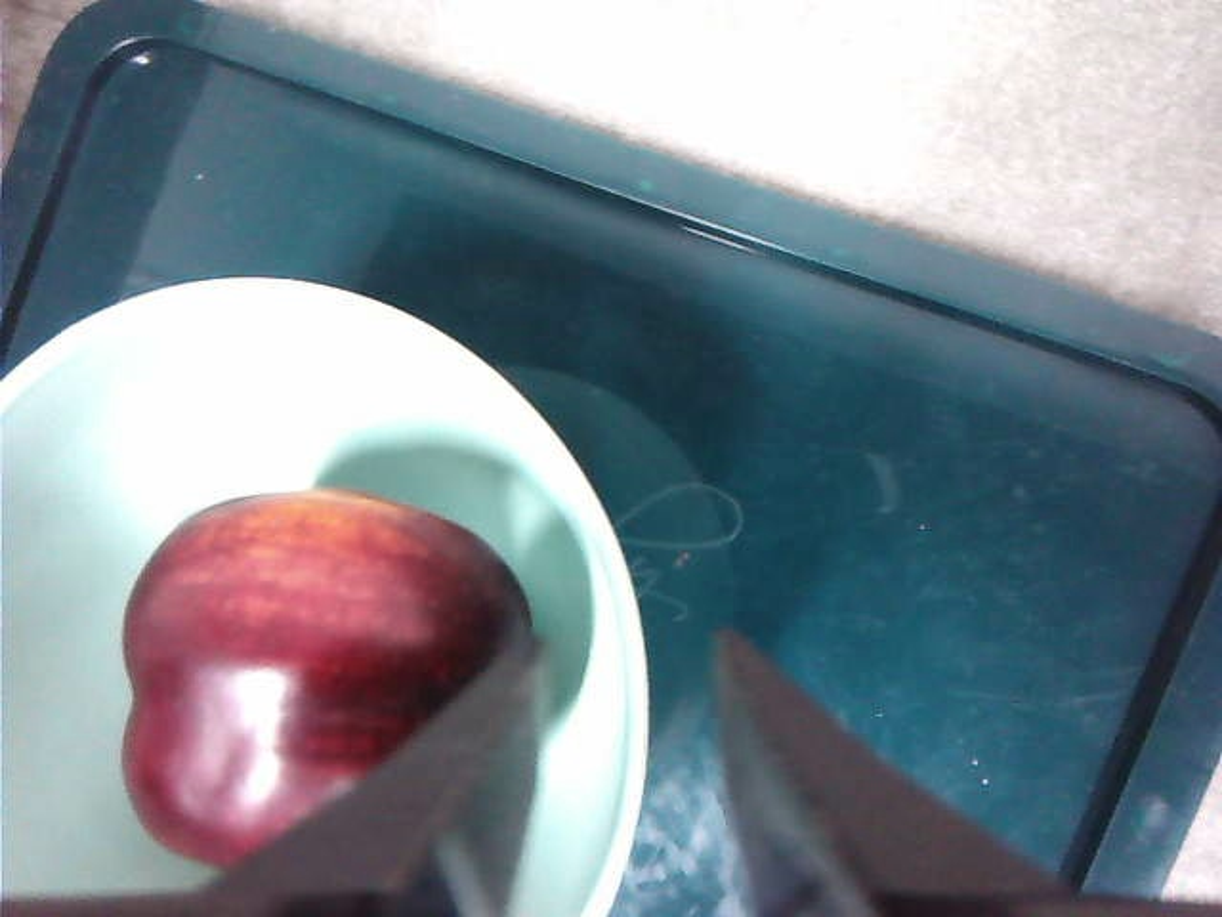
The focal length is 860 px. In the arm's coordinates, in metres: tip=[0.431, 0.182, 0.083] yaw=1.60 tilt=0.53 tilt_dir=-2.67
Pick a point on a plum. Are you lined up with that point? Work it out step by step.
Plum: pixel (308, 660)
Where the gripper would land: (633, 663)
Gap right in the image ~ -0.042 m
Gap up in the image ~ 0.000 m
Image right, in the arm's axes = (cos(yaw), sin(yaw)) = (cos(1.60), sin(1.60)) = (-0.029, 1.000)
Image up, in the arm's axes = (-sin(yaw), cos(yaw)) = (-1.000, -0.029)
Move = gap right * image right + gap up * image up = -0.042 * (-0.029, 1.000) + 0.000 * (-1.000, -0.029) = (0.001, -0.042) m
Goal = tip + move = (0.431, 0.182) + (0.001, -0.042) = (0.432, 0.140) m
Distance to move = sqrt(0.001**2 + (-0.042)**2) = 0.042 m
Lined up (within 0.02 m)? 0.042 >= 0.02, so no
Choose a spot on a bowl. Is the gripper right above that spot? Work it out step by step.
Bowl: pixel (113, 419)
Where the gripper would land: (633, 663)
Gap right in the image ~ -0.084 m
Gap up in the image ~ 0.035 m
Image right, in the arm's axes = (cos(yaw), sin(yaw)) = (cos(1.60), sin(1.60)) = (-0.029, 1.000)
Image up, in the arm's axes = (-sin(yaw), cos(yaw)) = (-1.000, -0.029)
Move = gap right * image right + gap up * image up = -0.084 * (-0.029, 1.000) + 0.035 * (-1.000, -0.029) = (-0.033, -0.085) m
Goal = tip + move = (0.431, 0.182) + (-0.033, -0.085) = (0.398, 0.097) m
Distance to move = sqrt((-0.033)**2 + (-0.085)**2) = 0.091 m
Lined up (within 0.02 m)? 0.091 >= 0.02, so no
